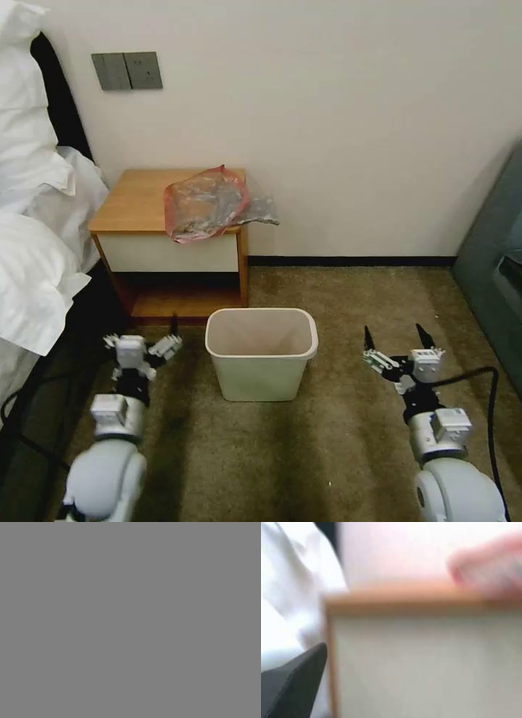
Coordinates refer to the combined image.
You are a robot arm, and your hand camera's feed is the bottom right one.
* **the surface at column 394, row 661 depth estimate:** 34.1 cm
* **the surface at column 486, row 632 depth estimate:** 31.3 cm
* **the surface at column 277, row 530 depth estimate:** 42.0 cm
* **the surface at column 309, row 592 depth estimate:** 48.5 cm
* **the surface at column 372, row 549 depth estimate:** 67.2 cm
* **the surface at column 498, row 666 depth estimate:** 31.6 cm
